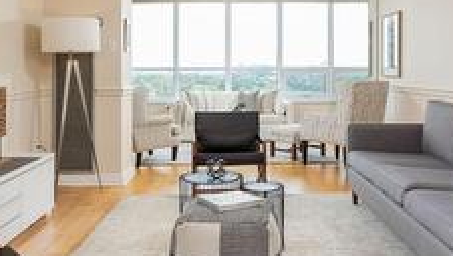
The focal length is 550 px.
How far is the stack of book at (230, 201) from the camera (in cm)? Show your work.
Edge pixels: (202, 203), (261, 196)
Real size ≈ 34.9 cm
Size in pixels = sqrt((261 - 202)^2 + (203 - 196)^2) = 59 px
Depth = focal length * real size / size in pixels = 550 * 34.9 / 59 = 325.3 cm
